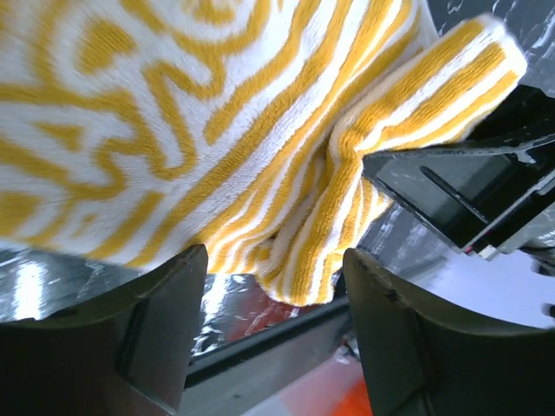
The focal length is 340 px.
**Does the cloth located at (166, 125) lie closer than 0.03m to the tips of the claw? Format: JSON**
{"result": false}

